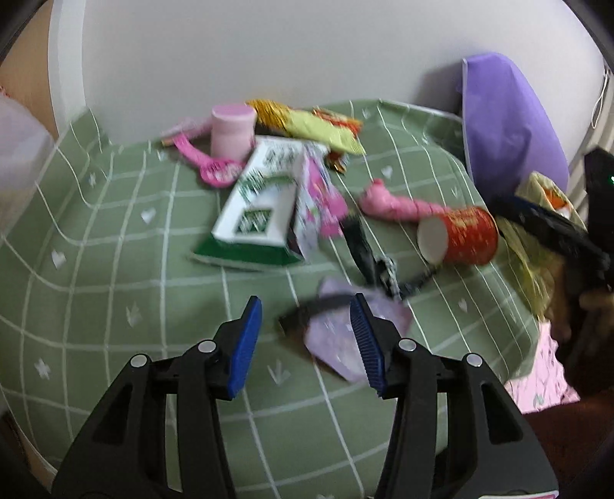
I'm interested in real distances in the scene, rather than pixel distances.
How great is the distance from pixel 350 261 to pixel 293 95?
0.747 feet

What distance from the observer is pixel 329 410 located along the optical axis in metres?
0.122

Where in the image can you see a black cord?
[368,265]

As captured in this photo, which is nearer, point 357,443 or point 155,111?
point 357,443

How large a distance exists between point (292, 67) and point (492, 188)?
422mm

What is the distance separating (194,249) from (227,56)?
224 millimetres

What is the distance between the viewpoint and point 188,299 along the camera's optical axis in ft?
0.486

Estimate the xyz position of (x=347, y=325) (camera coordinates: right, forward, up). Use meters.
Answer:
(0.030, 0.156, -0.054)

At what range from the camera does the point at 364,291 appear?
0.598ft

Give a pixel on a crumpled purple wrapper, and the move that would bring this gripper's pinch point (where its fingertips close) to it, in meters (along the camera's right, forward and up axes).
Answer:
[345,334], offset (0.029, 0.023, -0.026)

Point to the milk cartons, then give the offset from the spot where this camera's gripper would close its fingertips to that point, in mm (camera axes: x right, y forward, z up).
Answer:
(265, 200), offset (-29, 45, 70)

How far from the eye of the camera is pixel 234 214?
16.8cm

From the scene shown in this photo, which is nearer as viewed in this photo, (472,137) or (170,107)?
(170,107)

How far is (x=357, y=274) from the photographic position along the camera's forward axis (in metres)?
0.194

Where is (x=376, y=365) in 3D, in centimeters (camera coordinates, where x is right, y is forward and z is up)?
(2.5, 7.2, -4.1)

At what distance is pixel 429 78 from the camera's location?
0.273 meters

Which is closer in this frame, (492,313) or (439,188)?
(492,313)

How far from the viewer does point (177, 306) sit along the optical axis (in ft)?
0.468

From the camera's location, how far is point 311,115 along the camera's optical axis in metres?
0.245

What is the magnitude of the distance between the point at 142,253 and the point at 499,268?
16.48 inches
